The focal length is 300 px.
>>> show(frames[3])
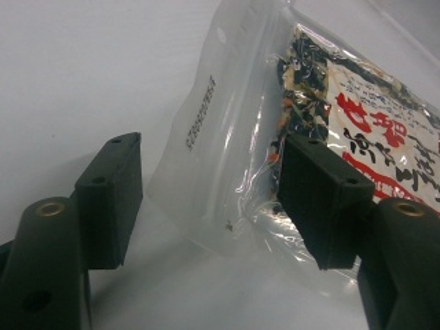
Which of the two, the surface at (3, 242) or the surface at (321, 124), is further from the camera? The surface at (321, 124)
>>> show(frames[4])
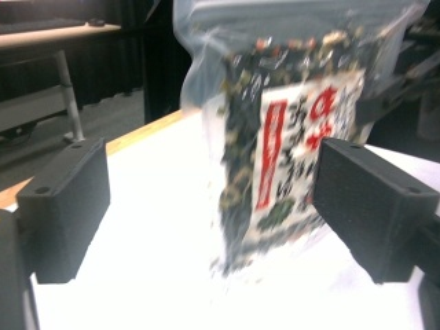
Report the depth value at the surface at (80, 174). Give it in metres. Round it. 0.08m
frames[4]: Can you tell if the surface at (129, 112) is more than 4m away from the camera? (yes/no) No
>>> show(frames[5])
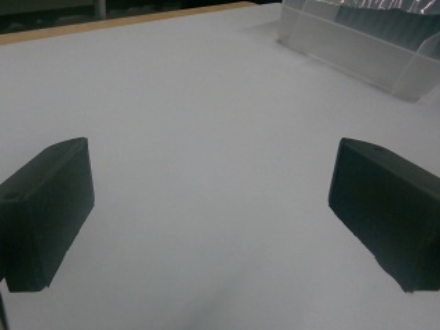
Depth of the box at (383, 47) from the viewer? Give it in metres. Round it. 0.38m
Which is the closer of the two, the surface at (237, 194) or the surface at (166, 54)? The surface at (237, 194)
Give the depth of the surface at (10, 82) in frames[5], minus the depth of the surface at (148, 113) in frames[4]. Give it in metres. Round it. -1.37m
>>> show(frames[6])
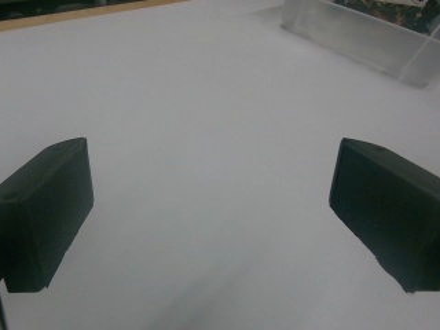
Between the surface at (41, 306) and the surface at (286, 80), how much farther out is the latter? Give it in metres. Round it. 0.21m
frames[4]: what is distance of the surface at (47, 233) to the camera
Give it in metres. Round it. 0.07m
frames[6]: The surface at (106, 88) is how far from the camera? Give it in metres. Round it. 0.26m
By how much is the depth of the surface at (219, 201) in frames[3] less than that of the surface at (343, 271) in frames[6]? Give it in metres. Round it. 0.06m
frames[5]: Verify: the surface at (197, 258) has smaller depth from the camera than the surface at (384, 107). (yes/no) Yes
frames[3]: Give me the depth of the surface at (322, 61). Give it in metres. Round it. 0.19m
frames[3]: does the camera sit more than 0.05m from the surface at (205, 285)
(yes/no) Yes
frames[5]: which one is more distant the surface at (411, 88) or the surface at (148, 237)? The surface at (411, 88)
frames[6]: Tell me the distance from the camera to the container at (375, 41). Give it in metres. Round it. 0.38m
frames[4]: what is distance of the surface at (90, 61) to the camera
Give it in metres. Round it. 2.28m
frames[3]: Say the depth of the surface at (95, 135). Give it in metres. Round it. 0.11m
